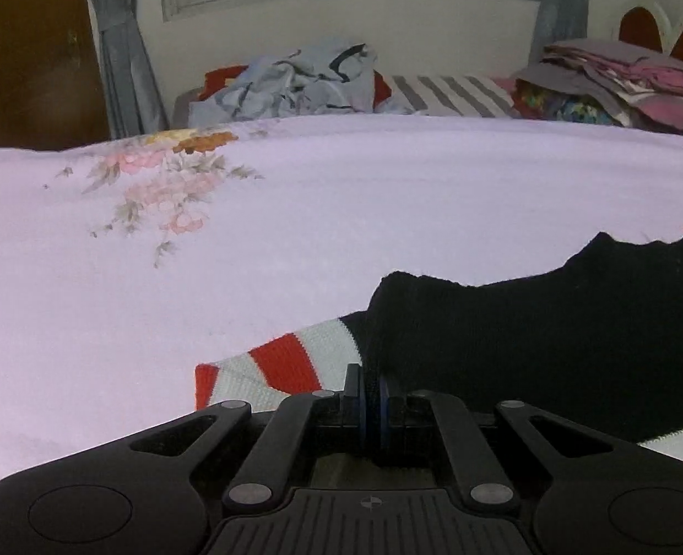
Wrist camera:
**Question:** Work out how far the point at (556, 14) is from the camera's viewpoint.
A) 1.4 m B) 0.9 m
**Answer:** A

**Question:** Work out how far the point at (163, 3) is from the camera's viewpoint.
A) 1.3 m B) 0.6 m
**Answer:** A

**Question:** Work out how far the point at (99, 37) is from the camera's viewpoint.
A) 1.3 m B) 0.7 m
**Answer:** A

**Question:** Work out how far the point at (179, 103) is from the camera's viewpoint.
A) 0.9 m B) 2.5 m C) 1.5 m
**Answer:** C

